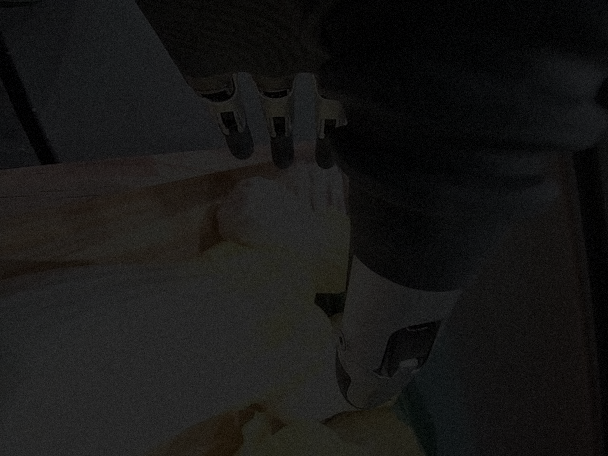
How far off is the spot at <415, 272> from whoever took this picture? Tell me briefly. Around 0.077 m.
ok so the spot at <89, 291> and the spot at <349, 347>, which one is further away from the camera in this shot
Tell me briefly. The spot at <89, 291>, I'd say.
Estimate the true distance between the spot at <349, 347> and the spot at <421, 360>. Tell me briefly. ~0.026 m
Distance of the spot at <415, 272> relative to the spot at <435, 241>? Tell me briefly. About 0.011 m.
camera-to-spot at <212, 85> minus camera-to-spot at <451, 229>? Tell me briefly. by 0.051 m
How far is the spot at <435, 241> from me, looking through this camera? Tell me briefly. 0.069 m, roughly.
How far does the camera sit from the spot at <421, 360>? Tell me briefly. The camera is 0.102 m from the spot at <421, 360>.
